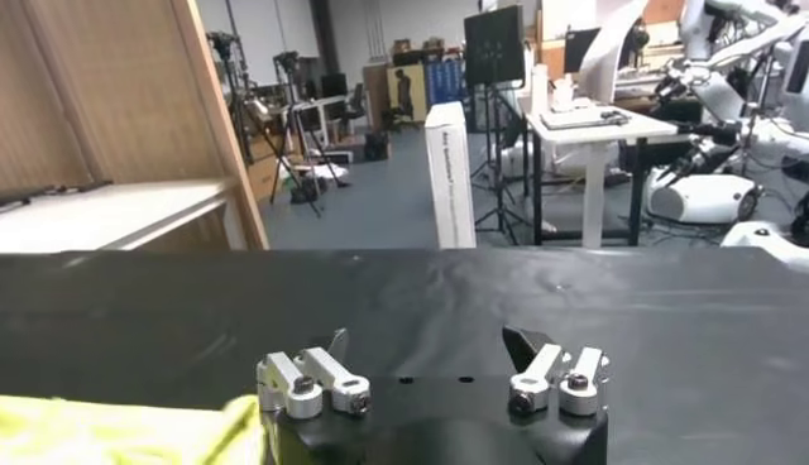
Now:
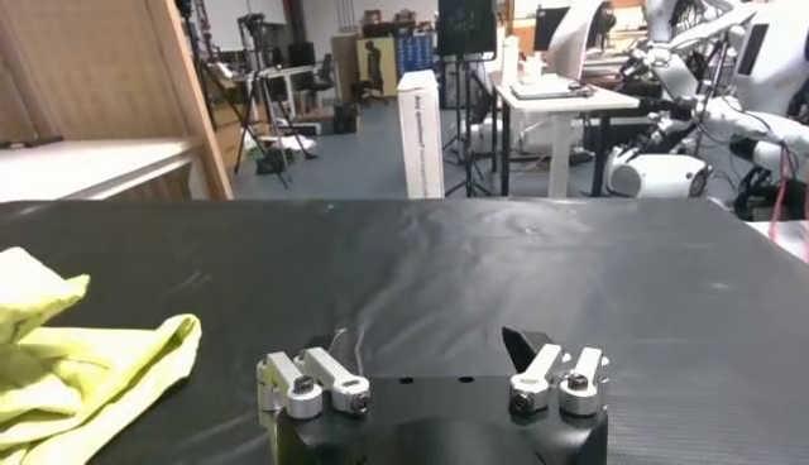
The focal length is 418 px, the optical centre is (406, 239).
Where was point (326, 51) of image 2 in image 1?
[358, 80]
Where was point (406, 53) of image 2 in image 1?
[435, 79]
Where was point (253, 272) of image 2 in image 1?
[278, 334]
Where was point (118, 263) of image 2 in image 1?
[151, 322]
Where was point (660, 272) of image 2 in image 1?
[706, 341]
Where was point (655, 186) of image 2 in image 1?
[700, 208]
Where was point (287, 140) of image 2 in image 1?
[320, 169]
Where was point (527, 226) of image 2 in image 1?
[558, 283]
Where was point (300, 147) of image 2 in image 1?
[332, 175]
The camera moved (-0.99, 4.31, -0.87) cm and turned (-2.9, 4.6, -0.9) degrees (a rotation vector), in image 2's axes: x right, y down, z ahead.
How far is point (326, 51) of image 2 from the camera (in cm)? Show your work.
Match in image 1: (358, 80)
Lens distortion: small
Corrected for the turn = (358, 80) rotated by (2.9, -4.6, 0.9) degrees = (325, 52)
Parallax in x = 325 − 326 = -1 px, too small to triangulate
Depth by eye ≈ 612.5 cm
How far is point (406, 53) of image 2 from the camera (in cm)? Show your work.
Match in image 1: (435, 79)
Lens distortion: small
Corrected for the turn = (435, 79) rotated by (2.9, -4.6, 0.9) degrees = (404, 55)
Parallax in x = 404 − 406 = -2 px, too small to triangulate
Depth by eye ≈ 613.0 cm
